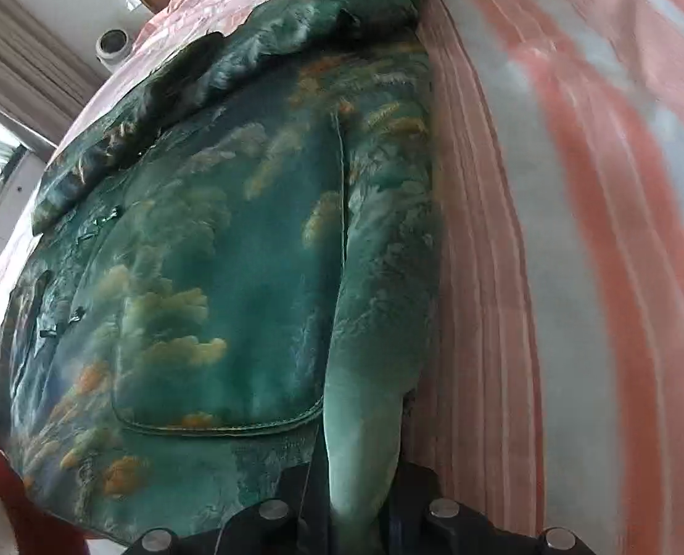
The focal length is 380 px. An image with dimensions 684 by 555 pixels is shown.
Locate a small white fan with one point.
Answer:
(112,43)

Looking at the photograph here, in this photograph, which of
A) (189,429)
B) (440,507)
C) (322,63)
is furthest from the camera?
(322,63)

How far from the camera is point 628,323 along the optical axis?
4.04 inches

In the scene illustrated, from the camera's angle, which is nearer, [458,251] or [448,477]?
[448,477]

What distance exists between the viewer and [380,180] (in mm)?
125

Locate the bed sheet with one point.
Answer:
[626,222]

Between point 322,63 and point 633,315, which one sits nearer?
point 633,315

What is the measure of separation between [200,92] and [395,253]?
0.826ft

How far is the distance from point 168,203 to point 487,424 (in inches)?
7.84

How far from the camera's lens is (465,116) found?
0.560ft

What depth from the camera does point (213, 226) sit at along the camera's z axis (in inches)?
6.72

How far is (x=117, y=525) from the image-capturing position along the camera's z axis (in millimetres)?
116

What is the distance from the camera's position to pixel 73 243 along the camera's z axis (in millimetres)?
301

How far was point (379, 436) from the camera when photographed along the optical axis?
0.08 m

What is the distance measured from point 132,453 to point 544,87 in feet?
0.86

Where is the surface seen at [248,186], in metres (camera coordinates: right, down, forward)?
(-0.044, -0.044, 0.173)

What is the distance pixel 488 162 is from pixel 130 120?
0.31 m

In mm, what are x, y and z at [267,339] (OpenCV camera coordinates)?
(-26, 21, 129)

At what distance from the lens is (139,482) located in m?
0.12
